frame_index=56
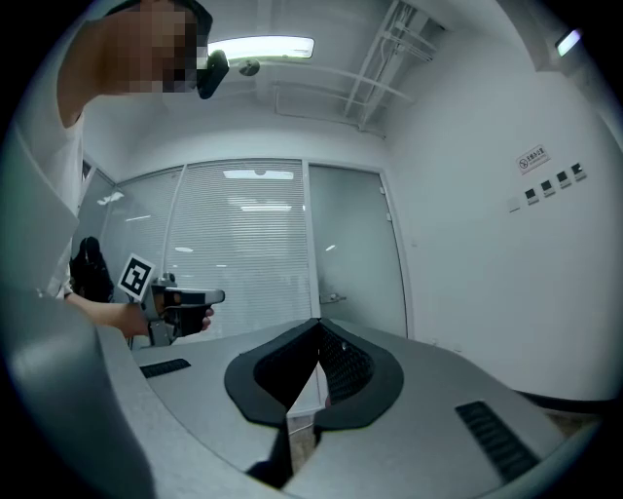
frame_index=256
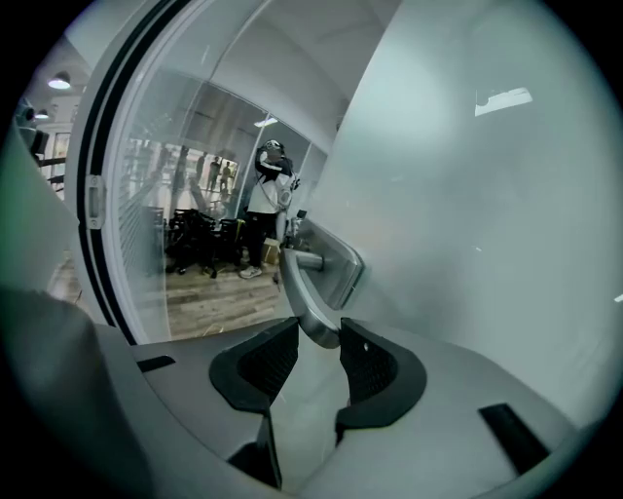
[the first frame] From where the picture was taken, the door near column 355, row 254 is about 1.3 m away.
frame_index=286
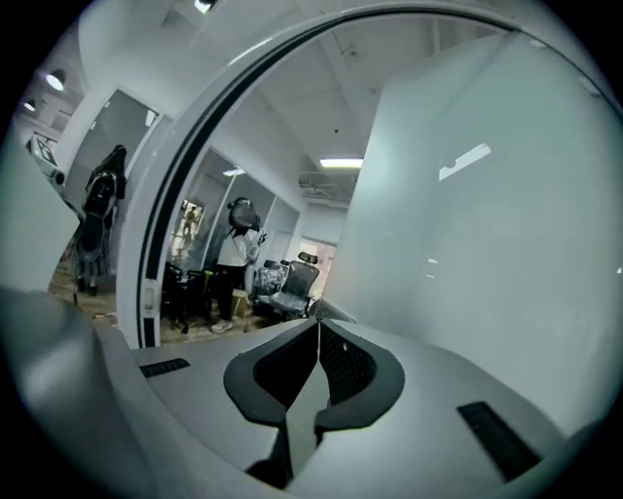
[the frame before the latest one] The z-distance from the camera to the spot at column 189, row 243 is 1.3 m.
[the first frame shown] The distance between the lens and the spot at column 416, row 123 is 1.1 m.
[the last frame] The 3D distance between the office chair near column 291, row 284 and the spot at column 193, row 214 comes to 1.8 m.
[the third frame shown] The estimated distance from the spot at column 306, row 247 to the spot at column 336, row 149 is 2.4 m.
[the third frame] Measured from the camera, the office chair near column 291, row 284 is 2.1 m away.
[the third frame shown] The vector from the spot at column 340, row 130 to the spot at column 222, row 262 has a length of 2.7 m.
